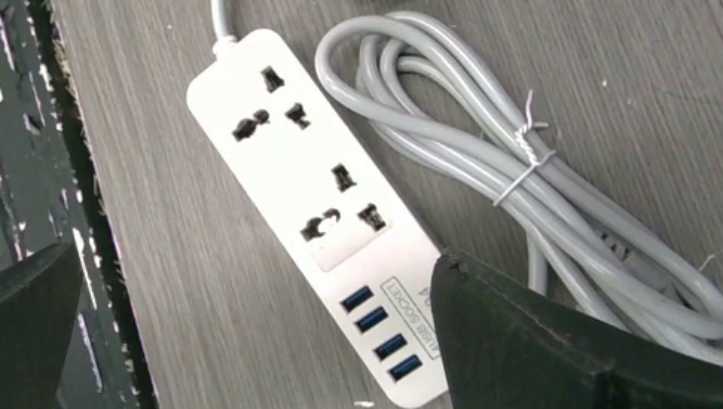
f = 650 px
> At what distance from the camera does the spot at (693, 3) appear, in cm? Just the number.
26
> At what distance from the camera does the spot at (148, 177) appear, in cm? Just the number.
30
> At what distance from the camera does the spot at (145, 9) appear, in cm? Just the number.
29
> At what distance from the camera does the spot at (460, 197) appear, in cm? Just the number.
28
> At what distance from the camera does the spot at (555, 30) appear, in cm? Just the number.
27
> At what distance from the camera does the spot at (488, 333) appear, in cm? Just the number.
11
